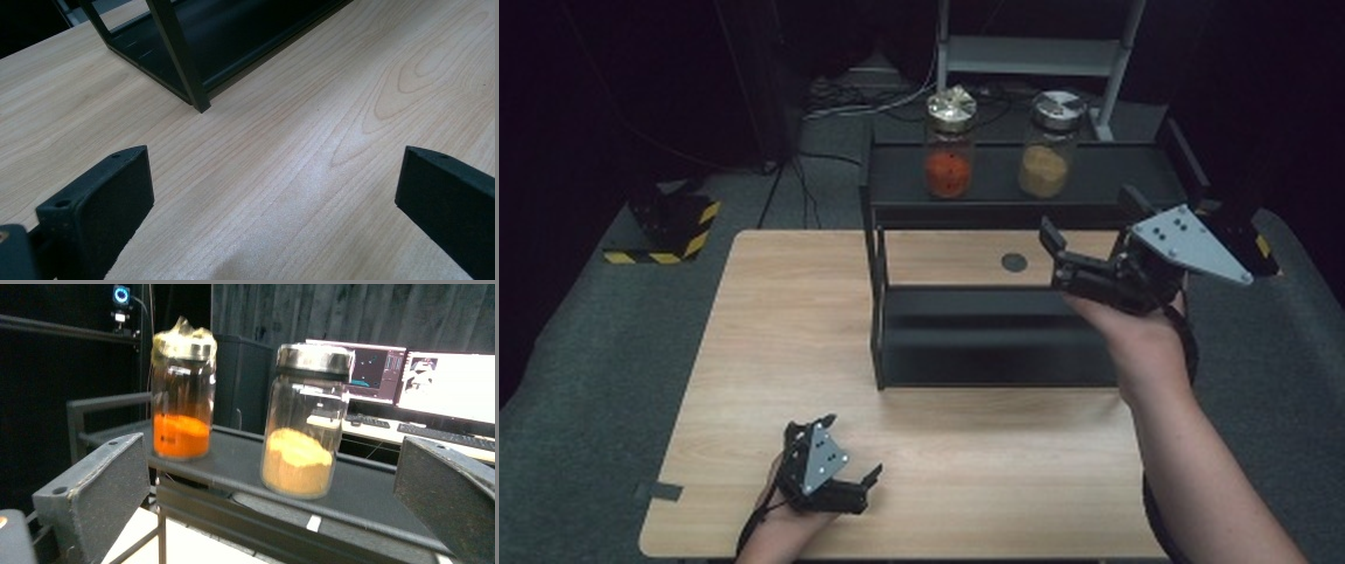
Prompt: If I'm looking through this camera, how far away is pixel [351, 328]? [m]
Response: 1.64

Prompt: If I'm looking through this camera, how far away is the tan-filled jar at pixel [303, 424]? [m]
Response: 0.17

Prompt: If I'm looking through this camera, how far away is pixel [378, 406]? [m]
Response: 1.60

